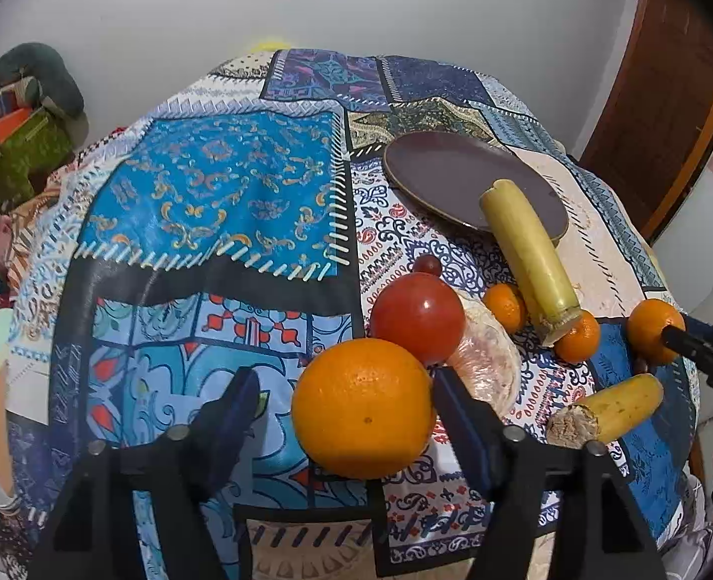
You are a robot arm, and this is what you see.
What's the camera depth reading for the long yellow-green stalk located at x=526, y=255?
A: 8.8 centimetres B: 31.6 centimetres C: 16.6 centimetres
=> C
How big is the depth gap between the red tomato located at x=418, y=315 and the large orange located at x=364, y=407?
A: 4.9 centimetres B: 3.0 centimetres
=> B
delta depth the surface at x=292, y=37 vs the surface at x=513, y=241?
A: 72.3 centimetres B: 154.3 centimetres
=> A
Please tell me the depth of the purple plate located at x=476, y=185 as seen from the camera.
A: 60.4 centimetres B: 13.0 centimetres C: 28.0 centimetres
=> C
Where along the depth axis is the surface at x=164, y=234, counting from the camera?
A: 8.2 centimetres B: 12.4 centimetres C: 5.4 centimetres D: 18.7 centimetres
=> D
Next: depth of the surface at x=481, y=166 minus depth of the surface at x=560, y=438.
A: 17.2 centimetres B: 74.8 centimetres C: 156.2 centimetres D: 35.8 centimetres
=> A
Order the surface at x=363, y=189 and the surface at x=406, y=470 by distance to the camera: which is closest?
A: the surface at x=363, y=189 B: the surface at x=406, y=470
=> B
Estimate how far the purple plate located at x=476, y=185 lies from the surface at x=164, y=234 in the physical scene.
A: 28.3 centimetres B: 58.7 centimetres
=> A
